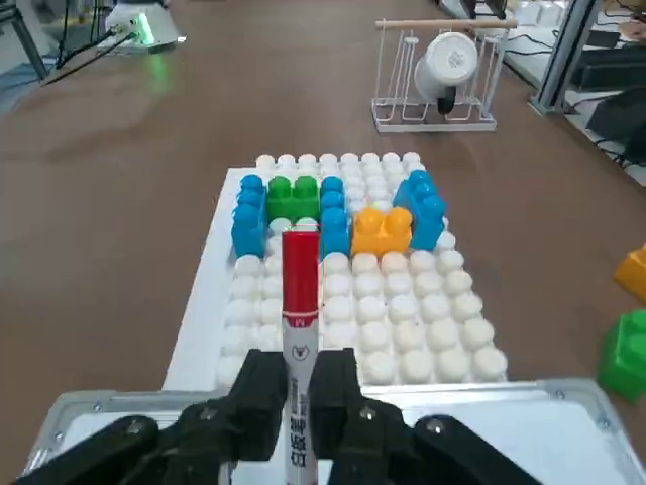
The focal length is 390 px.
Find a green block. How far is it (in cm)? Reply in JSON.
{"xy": [622, 368], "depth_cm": 33.2}
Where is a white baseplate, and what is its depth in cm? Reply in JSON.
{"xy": [418, 330], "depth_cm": 35.1}
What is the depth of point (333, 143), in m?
0.696
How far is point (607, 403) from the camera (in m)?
0.308
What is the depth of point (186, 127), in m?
0.740
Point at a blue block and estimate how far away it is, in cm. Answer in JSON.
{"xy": [249, 214], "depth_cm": 41.1}
